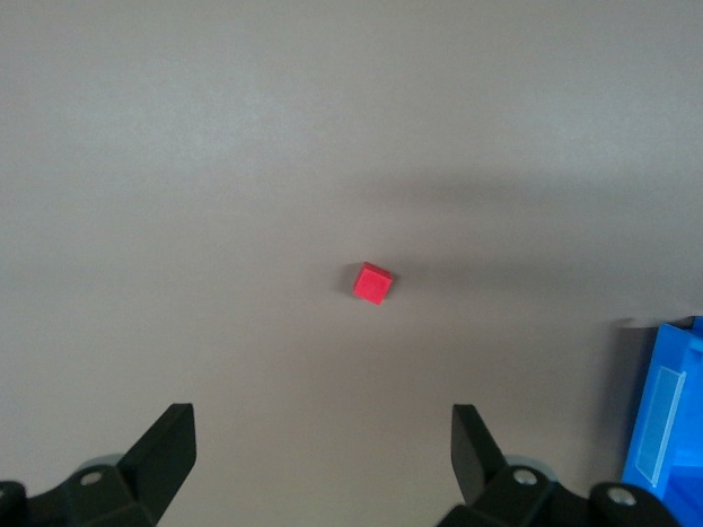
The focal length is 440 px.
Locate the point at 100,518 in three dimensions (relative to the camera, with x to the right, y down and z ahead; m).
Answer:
(-0.050, 0.051, 0.086)

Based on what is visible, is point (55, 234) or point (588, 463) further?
point (588, 463)

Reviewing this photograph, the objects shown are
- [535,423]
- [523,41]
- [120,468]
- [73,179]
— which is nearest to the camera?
[120,468]

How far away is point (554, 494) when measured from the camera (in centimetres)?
10.0

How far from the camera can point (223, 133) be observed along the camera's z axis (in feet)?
1.660

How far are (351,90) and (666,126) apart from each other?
0.366 meters

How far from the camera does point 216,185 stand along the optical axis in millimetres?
521

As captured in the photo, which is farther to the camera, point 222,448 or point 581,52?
point 222,448

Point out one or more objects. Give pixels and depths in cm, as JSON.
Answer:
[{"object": "red cube", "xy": [371, 283], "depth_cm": 52.1}, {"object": "counter", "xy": [214, 161], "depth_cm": 51.4}, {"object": "bin", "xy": [676, 433], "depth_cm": 51.9}]

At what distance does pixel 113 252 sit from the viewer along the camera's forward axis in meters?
0.541

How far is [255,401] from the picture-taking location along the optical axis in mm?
588

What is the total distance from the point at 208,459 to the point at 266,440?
91mm

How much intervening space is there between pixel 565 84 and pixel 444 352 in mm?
350

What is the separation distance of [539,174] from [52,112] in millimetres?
572

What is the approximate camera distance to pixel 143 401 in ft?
1.933

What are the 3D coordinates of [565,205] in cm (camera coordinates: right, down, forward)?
(25.8, -6.9, 52.3)

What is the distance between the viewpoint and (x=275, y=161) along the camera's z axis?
0.514 meters

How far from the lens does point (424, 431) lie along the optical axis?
59.7 cm
